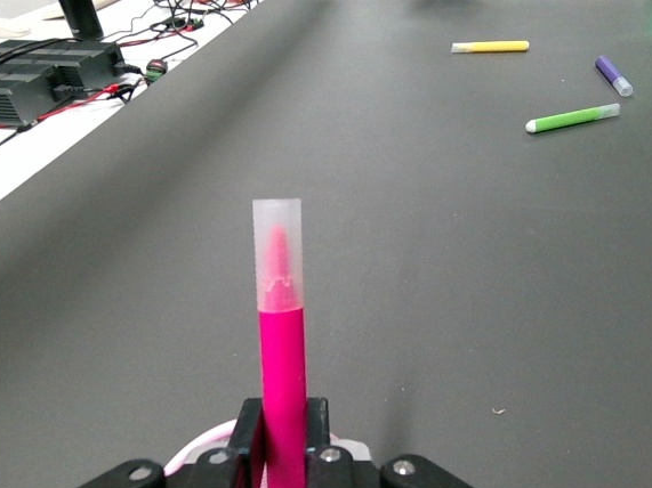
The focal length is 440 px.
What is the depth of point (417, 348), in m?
0.33
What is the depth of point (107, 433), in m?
0.29
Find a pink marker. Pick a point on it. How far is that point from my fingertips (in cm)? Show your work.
Where the fingertips would meet: pixel (287, 445), depth ≈ 16.4 cm
Pink marker: pixel (278, 217), depth ≈ 14.2 cm
Forward = object depth − fingertip depth = 14.2 − 16.4 = -2.2 cm
Right of the fingertips ≈ -0.2 cm
Down from the fingertips ≈ -8.2 cm
Straight-line distance = √(forward² + right² + down²) = √((-2.2)² + (-0.2)² + (-8.2)²) = 8.5 cm
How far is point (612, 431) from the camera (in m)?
0.27
